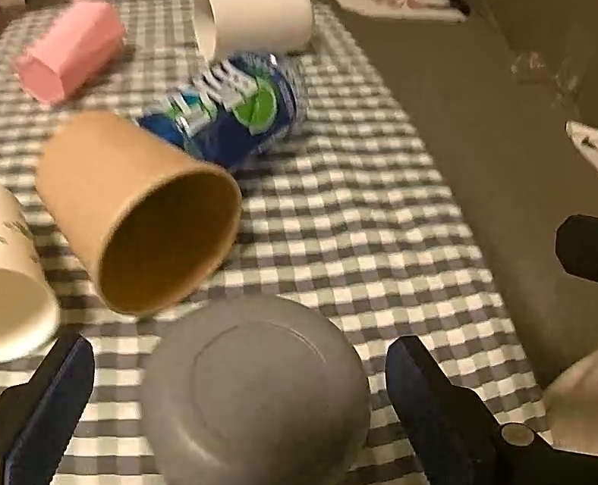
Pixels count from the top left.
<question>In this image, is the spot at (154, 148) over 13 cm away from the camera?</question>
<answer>Yep</answer>
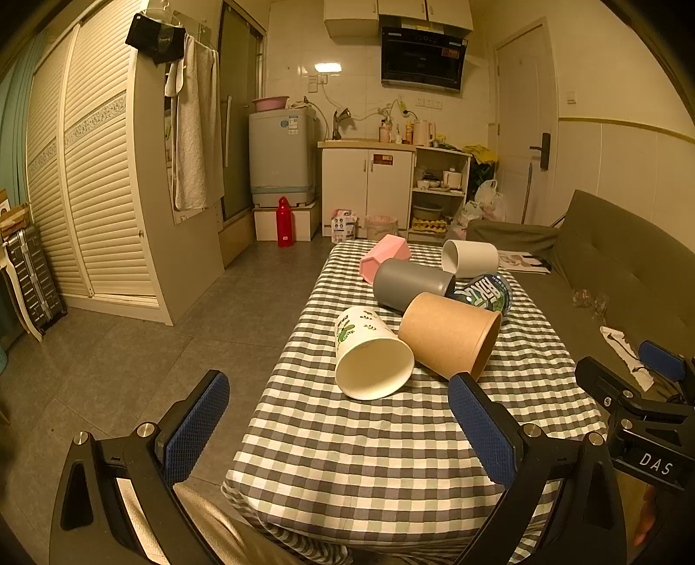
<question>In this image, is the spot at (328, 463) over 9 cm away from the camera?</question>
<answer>Yep</answer>
